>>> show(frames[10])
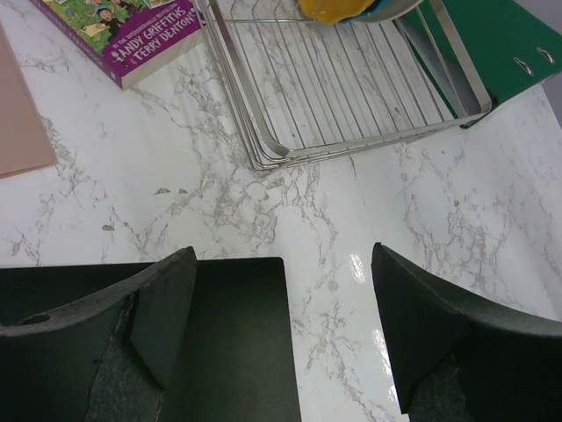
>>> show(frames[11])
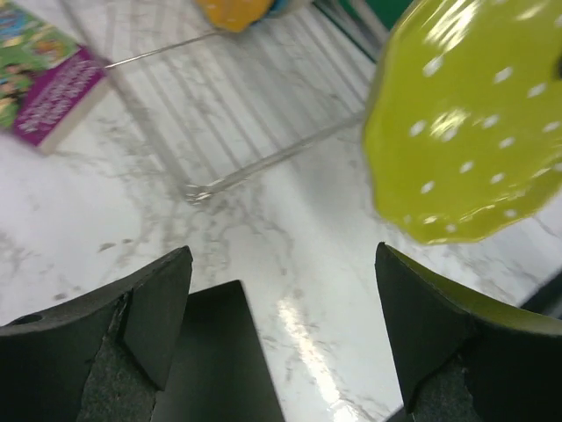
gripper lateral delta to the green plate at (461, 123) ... Right: 11.2 centimetres.
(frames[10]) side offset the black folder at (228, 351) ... Left: 5.4 centimetres.
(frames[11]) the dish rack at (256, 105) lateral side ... Left.
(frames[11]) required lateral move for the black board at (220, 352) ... Left.
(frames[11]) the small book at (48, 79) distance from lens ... 37.1 centimetres.
